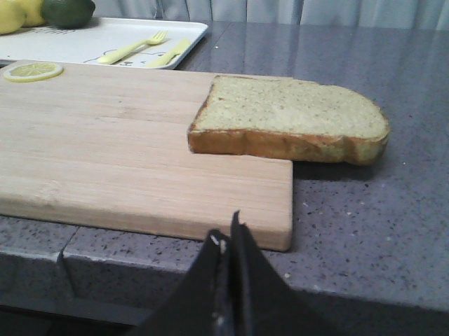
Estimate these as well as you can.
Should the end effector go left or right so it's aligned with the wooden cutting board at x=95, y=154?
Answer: left
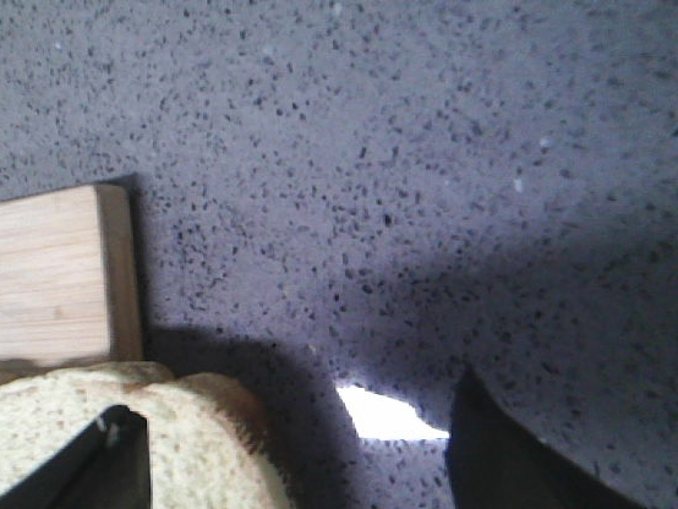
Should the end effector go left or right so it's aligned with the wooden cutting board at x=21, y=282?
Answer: left
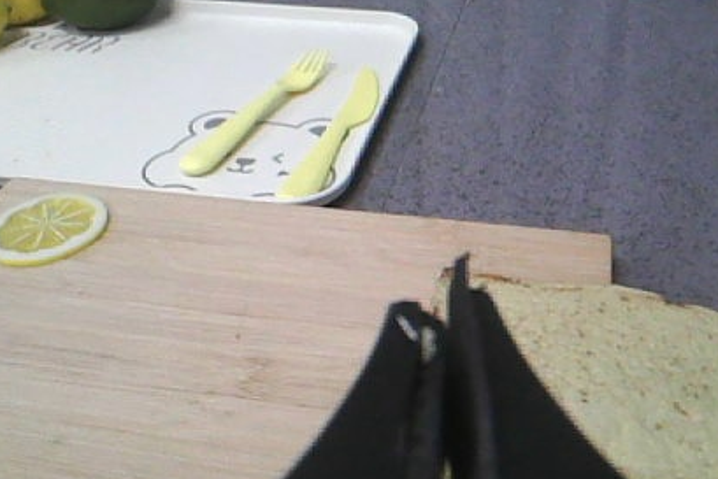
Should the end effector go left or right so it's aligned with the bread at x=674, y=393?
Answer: right
